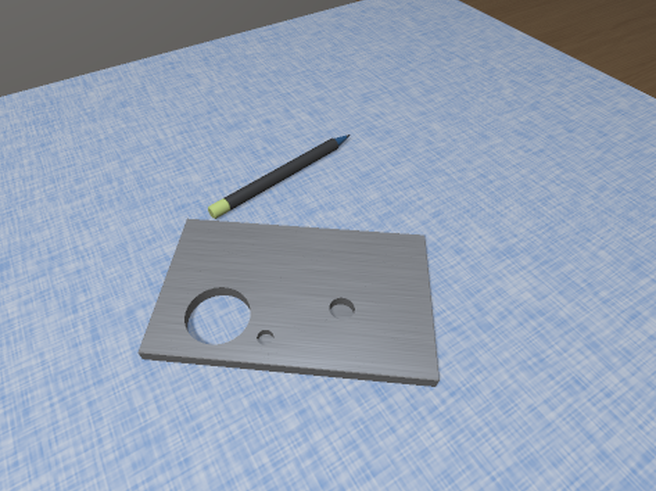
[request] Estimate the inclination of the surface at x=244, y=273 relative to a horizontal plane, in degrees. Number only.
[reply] 0
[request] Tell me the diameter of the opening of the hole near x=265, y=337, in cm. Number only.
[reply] 1
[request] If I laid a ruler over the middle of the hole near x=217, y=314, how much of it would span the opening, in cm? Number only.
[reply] 4
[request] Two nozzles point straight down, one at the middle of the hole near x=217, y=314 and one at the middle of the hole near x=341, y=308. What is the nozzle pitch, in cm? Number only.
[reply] 7
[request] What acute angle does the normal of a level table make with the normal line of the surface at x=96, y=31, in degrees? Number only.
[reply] 90
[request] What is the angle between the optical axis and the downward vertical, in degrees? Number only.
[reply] 40
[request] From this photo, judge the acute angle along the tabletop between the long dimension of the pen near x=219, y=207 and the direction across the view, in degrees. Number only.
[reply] 43
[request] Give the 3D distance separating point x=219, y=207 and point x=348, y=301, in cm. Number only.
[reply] 12
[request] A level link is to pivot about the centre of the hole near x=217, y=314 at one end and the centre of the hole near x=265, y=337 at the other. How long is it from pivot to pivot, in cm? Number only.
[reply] 3
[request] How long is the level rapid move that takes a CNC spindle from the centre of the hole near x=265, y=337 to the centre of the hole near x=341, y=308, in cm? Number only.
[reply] 5
